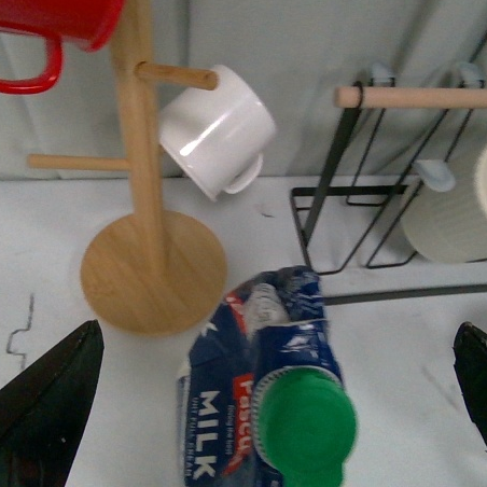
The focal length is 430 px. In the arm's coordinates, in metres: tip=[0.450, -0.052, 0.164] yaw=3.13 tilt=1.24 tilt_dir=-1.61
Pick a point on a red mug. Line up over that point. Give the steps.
Red mug: at (15, 9)
Going straight down, the gripper lands at: (244, 396)
Offset right in the image ≈ -0.087 m
Offset up in the image ≈ 0.103 m
Image right, in the arm's axes = (cos(yaw), sin(yaw)) = (cos(3.13), sin(3.13)) = (-1.000, 0.012)
Image up, in the arm's axes = (-sin(yaw), cos(yaw)) = (-0.012, -1.000)
Move = offset right × image right + offset up × image up = -0.087 × (-1.000, 0.012) + 0.103 × (-0.012, -1.000) = (0.086, -0.104) m
New position = tip + move = (0.450, -0.052) + (0.086, -0.104) = (0.536, -0.156) m
Distance to move = √(0.086² + (-0.104)²) = 0.135 m
Lined up before the move (within 0.02 m)? 0.135 ≥ 0.02, so no
